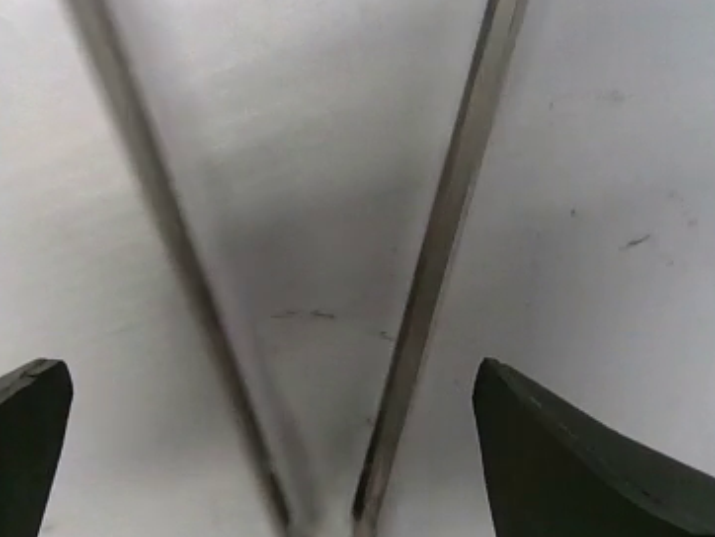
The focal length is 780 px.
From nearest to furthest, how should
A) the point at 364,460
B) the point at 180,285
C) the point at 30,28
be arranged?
1. the point at 30,28
2. the point at 180,285
3. the point at 364,460

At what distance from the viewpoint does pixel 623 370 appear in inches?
8.56

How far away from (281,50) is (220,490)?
12.6cm

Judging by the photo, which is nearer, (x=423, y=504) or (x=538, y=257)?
(x=538, y=257)

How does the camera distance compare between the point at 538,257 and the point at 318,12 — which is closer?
the point at 318,12

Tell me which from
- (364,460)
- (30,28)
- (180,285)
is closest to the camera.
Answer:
(30,28)

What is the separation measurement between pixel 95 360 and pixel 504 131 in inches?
4.78

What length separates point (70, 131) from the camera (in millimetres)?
181

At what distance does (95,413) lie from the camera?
0.690 ft

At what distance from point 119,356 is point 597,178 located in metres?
0.132

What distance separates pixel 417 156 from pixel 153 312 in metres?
0.079

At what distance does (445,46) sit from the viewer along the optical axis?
181 mm

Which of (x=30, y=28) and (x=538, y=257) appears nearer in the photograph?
(x=30, y=28)

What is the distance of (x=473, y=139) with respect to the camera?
19.0 centimetres

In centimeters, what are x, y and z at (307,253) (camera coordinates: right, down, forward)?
(-1.3, -0.4, 19.7)

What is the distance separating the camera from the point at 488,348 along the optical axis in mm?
212

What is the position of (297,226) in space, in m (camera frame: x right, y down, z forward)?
(-0.015, -0.011, 0.195)

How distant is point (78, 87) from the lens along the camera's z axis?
0.178 m

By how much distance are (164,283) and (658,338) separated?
0.133 meters

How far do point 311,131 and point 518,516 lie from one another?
0.333 ft

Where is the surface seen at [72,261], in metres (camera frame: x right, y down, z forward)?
(-0.073, -0.002, 0.193)

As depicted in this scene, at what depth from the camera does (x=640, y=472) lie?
95mm

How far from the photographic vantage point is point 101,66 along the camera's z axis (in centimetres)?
17.6
